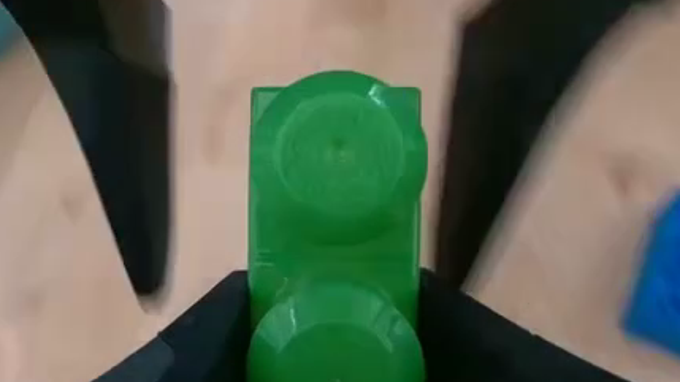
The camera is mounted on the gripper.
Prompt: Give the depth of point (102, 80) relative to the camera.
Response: ~3.6 inches

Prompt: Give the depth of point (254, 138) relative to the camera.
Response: ~3.3 inches

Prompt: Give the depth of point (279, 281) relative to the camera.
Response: ~3.4 inches

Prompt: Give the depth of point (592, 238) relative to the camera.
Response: ~9.4 inches

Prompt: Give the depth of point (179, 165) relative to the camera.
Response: ~9.8 inches

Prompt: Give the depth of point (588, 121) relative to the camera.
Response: ~10.7 inches

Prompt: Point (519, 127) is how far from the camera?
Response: ~3.9 inches

